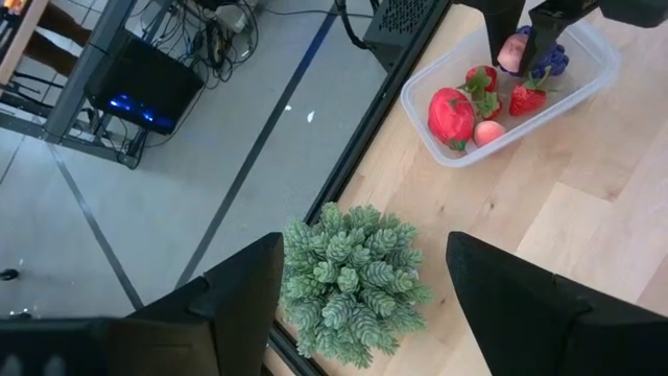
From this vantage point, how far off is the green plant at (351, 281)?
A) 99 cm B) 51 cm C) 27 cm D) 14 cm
C) 27 cm
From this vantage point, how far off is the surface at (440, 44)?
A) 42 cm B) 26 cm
A) 42 cm
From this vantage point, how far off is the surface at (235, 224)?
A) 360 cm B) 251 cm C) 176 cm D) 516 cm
C) 176 cm
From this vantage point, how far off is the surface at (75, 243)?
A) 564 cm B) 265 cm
B) 265 cm
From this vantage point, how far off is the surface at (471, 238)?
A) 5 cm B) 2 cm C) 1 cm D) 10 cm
D) 10 cm
